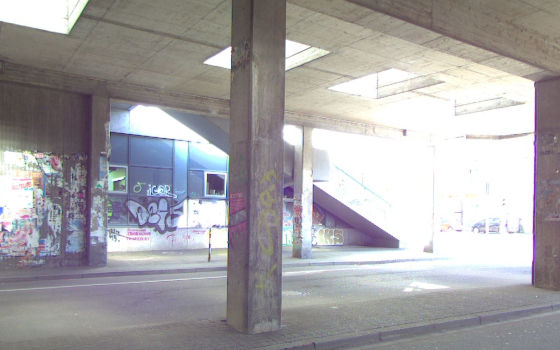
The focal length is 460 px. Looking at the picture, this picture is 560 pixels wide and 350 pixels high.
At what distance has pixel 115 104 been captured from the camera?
15946 millimetres

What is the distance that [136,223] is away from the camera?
16.3 meters

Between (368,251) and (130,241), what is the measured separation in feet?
29.4

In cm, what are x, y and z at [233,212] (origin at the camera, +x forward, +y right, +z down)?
(534, -55, 43)

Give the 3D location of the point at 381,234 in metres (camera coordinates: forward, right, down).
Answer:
(21.81, 4.76, 2.69)

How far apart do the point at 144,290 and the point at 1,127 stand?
19.5 feet

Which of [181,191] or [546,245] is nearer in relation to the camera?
[546,245]

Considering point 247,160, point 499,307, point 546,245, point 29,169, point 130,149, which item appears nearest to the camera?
point 247,160

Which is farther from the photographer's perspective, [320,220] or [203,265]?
[320,220]

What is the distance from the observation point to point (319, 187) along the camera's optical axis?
19010mm

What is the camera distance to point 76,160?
11936 mm

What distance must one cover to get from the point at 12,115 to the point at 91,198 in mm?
2709

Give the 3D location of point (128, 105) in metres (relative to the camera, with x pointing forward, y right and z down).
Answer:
(16.06, -5.37, -2.35)

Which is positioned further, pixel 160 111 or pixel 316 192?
pixel 316 192

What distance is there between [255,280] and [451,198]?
5590 cm

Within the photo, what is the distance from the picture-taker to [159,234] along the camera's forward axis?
54.8 ft

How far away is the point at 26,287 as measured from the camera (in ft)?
27.6

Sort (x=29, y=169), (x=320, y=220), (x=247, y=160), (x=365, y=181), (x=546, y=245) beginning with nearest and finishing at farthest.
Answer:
1. (x=247, y=160)
2. (x=546, y=245)
3. (x=29, y=169)
4. (x=320, y=220)
5. (x=365, y=181)

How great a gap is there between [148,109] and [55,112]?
16.8 feet

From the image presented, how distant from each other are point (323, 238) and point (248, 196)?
16.5 meters

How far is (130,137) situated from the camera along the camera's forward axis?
16.3 m

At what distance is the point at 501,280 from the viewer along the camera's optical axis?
984 centimetres

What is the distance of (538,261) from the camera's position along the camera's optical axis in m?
9.45
